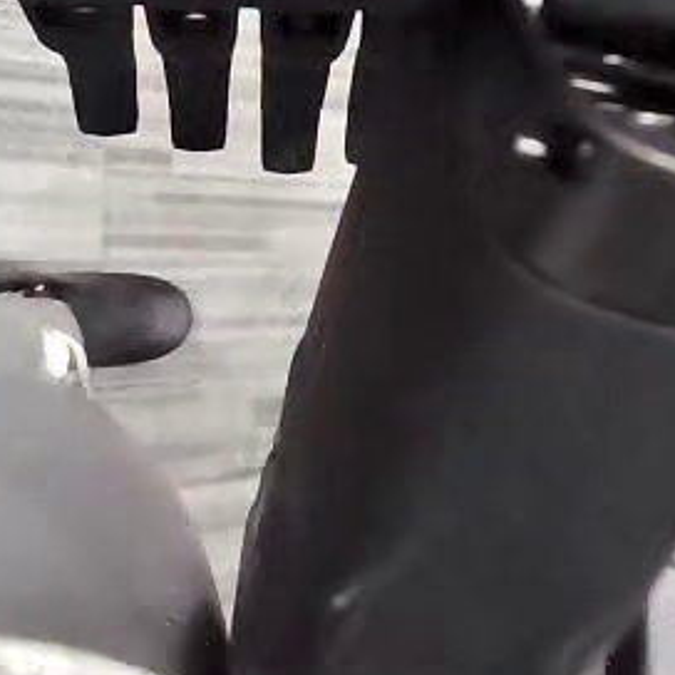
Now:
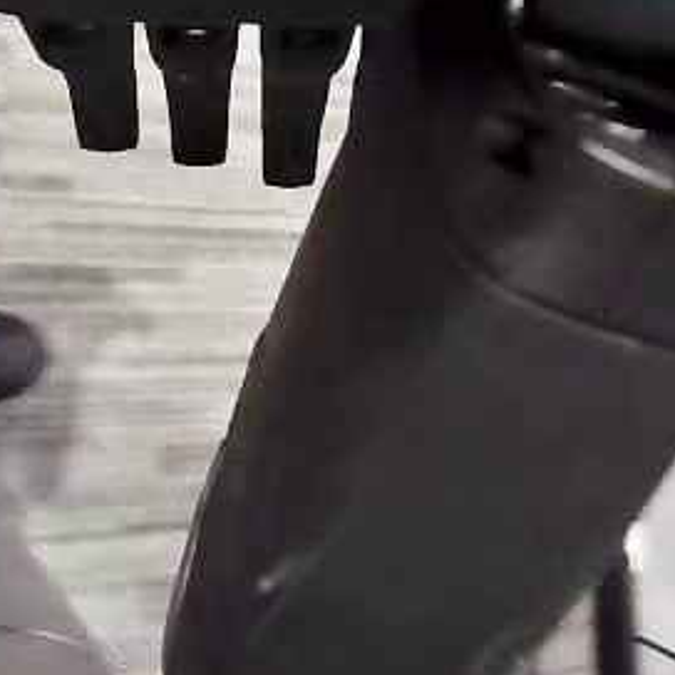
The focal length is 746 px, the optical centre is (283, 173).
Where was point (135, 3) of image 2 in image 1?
on the gripper
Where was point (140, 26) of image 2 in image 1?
on the gripper
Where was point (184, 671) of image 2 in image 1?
on the gripper
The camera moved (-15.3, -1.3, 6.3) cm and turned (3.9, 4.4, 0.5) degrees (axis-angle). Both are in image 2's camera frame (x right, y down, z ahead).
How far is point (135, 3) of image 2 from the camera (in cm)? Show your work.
In image 1: it moves with the camera, so can't triangulate
Depth by eye ≈ 6.1 cm
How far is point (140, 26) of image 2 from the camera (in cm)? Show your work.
In image 1: it moves with the camera, so can't triangulate
Depth by eye ≈ 6.1 cm
